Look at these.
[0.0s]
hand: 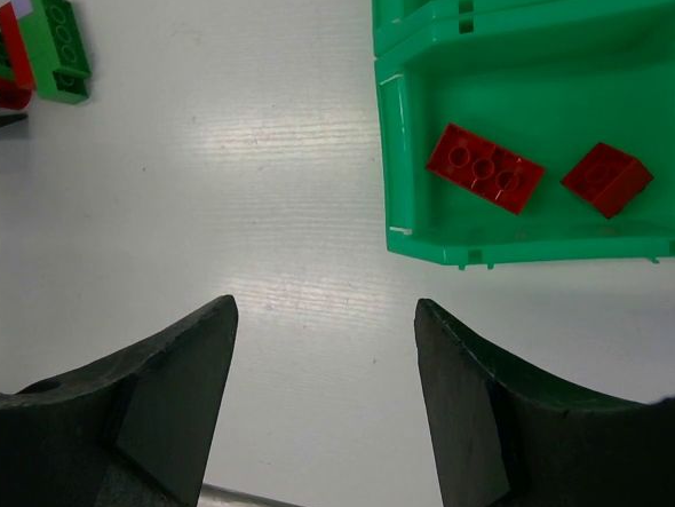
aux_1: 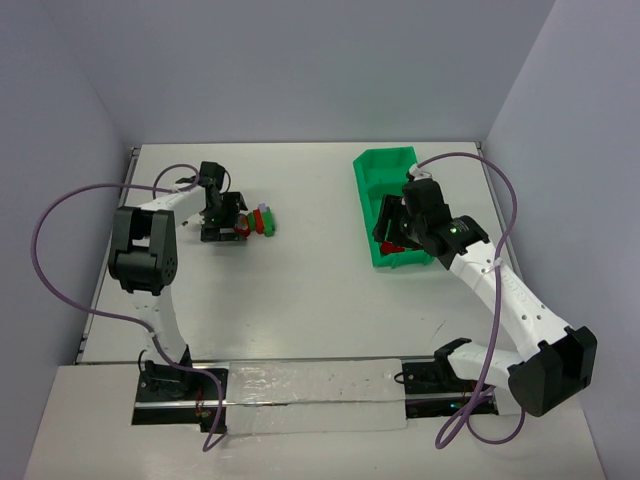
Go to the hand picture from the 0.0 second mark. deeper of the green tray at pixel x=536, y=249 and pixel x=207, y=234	Pixel x=207, y=234.
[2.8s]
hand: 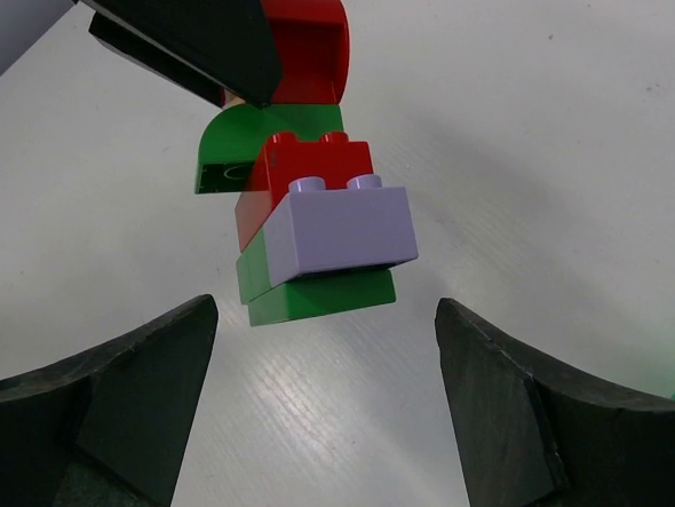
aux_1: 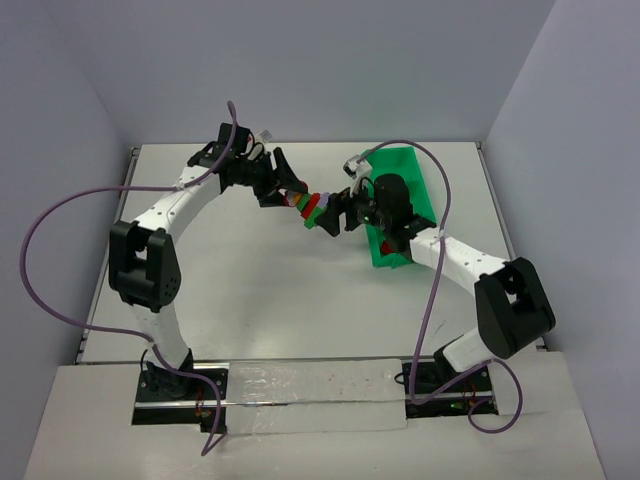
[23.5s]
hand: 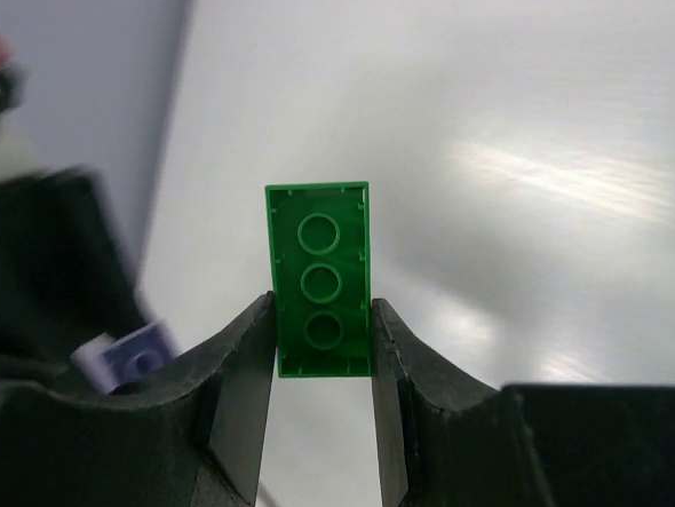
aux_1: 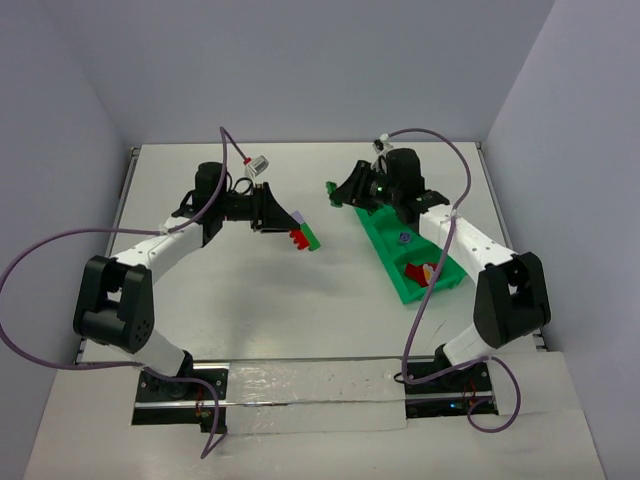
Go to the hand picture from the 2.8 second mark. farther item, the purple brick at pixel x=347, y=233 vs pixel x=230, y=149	Pixel x=230, y=149.
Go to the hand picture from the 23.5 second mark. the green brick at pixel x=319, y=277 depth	149 mm.
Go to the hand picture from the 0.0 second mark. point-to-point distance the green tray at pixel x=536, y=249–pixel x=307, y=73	198 mm.
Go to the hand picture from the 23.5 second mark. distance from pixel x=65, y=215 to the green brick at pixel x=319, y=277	152 mm.
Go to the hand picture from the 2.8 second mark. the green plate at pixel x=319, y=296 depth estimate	117 mm.
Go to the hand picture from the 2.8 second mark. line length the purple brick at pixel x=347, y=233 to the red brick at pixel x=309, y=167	26 mm.
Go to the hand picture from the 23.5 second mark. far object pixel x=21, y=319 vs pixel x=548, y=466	Pixel x=21, y=319.
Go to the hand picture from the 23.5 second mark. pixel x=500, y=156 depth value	297 mm.
